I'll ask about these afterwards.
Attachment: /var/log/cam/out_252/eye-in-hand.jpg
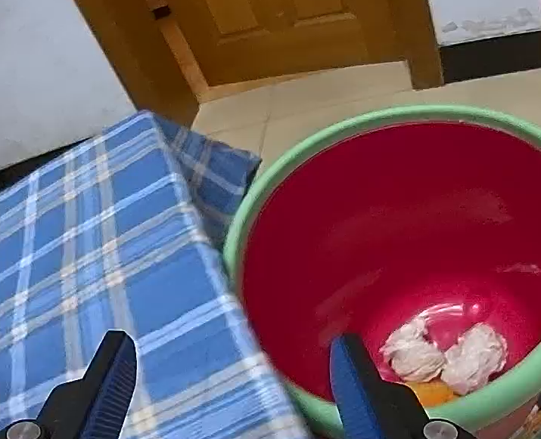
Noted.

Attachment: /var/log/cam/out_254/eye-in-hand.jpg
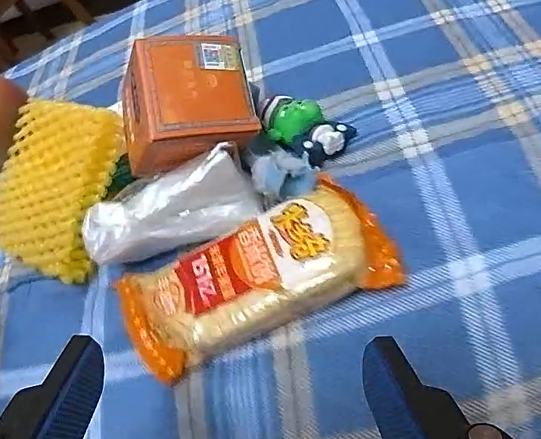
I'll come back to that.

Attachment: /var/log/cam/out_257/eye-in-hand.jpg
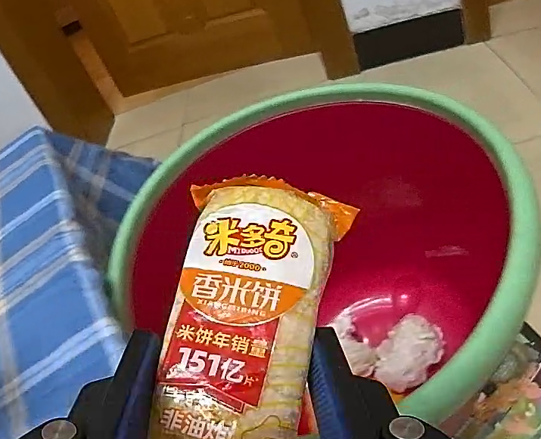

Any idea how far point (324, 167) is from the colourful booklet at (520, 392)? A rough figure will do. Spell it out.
Two hundred eighty millimetres
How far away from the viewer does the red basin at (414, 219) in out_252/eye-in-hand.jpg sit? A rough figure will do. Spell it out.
Four hundred two millimetres
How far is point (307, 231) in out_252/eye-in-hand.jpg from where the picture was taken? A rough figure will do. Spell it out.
Three hundred seventy-four millimetres
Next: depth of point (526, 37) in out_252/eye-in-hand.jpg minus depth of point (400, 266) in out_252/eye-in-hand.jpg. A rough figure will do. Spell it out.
Seven hundred ten millimetres
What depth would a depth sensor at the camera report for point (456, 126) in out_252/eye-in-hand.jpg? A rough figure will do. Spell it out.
Three hundred twenty-seven millimetres
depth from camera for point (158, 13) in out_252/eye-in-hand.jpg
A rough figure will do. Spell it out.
One thousand seven hundred five millimetres
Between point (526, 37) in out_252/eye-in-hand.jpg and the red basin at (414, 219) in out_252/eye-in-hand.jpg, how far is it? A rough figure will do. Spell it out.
One thousand one hundred seventeen millimetres
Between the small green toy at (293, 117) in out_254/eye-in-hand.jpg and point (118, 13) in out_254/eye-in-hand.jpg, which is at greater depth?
Point (118, 13) in out_254/eye-in-hand.jpg
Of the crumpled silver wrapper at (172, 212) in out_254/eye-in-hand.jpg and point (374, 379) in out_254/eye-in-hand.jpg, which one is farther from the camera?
The crumpled silver wrapper at (172, 212) in out_254/eye-in-hand.jpg
